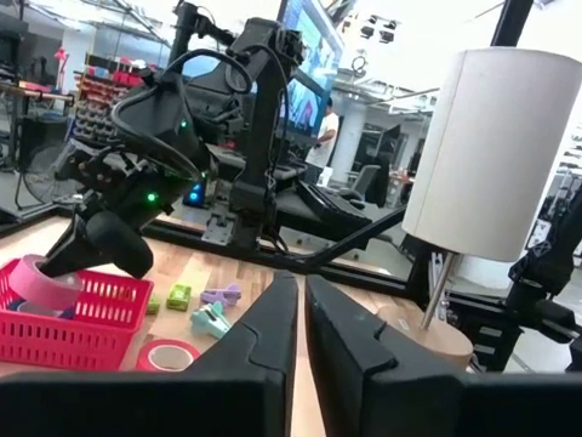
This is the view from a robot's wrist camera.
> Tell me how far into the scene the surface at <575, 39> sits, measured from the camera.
3557 mm
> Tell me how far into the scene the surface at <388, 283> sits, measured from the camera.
821 mm
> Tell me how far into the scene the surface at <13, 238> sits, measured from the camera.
553 mm
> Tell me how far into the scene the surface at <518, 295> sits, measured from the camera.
809 mm
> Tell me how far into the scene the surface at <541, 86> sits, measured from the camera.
437 mm
